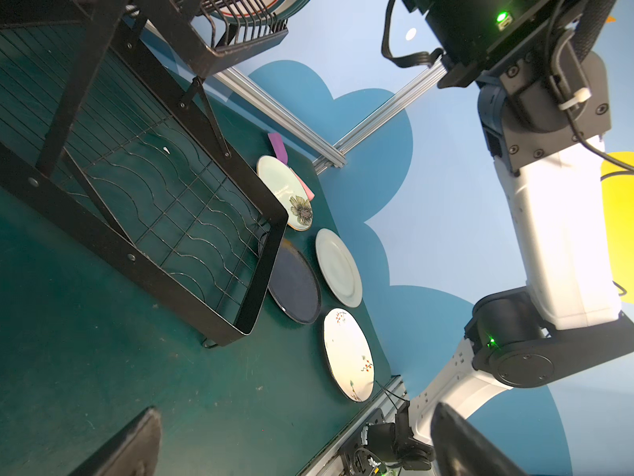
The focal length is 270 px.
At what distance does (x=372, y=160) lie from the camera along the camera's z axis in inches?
37.01

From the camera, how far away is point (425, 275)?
817 millimetres

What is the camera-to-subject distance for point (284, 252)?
0.57m

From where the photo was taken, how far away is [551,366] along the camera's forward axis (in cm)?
29.7

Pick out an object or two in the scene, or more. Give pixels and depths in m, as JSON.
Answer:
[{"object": "navy plate", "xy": [294, 284], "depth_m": 0.555}, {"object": "cream plate", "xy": [348, 354], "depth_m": 0.614}]

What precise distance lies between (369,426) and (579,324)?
0.41m

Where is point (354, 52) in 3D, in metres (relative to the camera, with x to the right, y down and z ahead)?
(0.086, -0.419, 0.707)

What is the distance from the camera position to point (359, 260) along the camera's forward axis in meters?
0.92

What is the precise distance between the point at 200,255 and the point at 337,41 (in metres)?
0.56

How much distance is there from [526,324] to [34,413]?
1.595 ft

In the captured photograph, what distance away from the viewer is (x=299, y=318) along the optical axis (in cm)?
50.7

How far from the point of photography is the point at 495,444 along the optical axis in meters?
0.68

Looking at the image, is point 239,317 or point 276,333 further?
point 276,333

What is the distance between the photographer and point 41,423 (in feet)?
0.62

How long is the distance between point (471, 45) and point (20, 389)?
0.41 m

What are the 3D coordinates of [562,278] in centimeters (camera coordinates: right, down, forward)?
(22.6, 3.6, 26.4)

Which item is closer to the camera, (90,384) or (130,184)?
(90,384)

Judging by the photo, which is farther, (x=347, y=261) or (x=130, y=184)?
(x=347, y=261)
